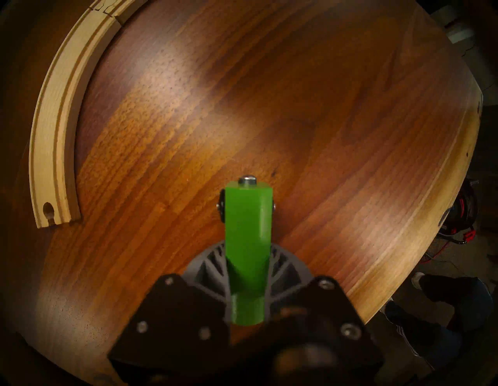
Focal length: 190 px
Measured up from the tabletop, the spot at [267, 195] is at 3.4 centimetres.
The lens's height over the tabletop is 12.4 centimetres.
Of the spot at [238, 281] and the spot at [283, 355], the spot at [283, 355] is higher.
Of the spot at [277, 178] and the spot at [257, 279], the spot at [257, 279] is higher.
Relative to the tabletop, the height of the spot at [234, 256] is 3.1 centimetres.
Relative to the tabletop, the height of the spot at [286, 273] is 4.2 centimetres.
